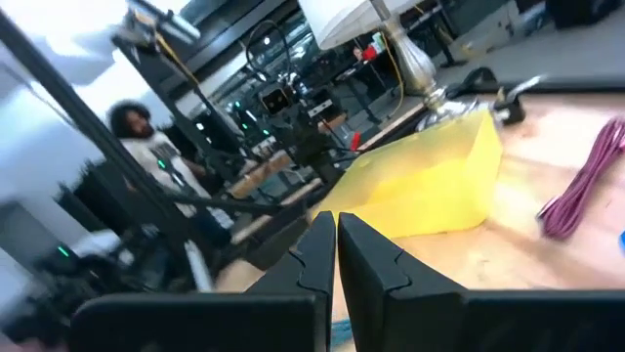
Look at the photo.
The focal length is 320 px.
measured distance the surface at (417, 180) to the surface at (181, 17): 415.6 centimeters.
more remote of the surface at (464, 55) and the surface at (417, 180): The surface at (464, 55).
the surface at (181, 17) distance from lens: 379.9 centimeters.
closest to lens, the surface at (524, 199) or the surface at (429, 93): The surface at (524, 199).
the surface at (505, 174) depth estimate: 40.9 centimeters.
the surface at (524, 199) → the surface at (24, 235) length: 323.5 centimeters.
